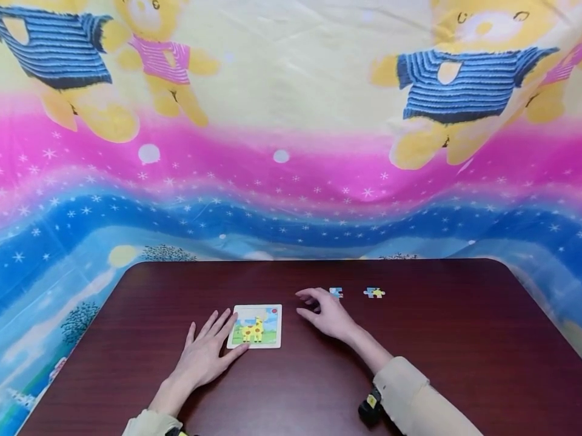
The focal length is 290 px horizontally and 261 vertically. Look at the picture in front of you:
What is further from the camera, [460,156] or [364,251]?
[364,251]

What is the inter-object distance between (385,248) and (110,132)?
656mm

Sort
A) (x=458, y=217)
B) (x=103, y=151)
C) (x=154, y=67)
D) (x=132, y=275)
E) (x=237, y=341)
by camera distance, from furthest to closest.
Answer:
(x=132, y=275)
(x=458, y=217)
(x=237, y=341)
(x=103, y=151)
(x=154, y=67)

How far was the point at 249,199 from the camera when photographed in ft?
1.92

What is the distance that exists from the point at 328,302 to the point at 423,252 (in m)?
0.35

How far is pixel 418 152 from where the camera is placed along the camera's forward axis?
473 millimetres

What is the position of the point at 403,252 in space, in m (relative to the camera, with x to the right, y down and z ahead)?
(0.299, 0.101, 0.756)

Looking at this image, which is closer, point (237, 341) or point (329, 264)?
point (237, 341)

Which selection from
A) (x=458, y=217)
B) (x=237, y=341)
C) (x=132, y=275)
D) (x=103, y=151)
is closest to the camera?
(x=103, y=151)

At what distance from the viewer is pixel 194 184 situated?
59.7 centimetres

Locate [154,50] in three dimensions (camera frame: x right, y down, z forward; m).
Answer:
(-0.193, -0.266, 0.405)

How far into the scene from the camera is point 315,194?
1.765 feet

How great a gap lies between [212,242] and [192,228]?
7.2 centimetres

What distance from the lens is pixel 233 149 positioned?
495 mm

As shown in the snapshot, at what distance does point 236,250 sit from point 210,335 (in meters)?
0.24

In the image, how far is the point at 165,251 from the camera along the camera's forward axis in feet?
2.47

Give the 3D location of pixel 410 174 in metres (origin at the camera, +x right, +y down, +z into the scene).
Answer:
(0.212, -0.085, 0.505)

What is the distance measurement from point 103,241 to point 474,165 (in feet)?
2.76

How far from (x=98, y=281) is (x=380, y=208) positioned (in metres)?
0.66

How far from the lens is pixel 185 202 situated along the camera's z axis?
0.61 metres

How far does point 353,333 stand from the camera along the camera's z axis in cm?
50.5

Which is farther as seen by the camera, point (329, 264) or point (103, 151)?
point (329, 264)

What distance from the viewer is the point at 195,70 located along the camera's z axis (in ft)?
1.33
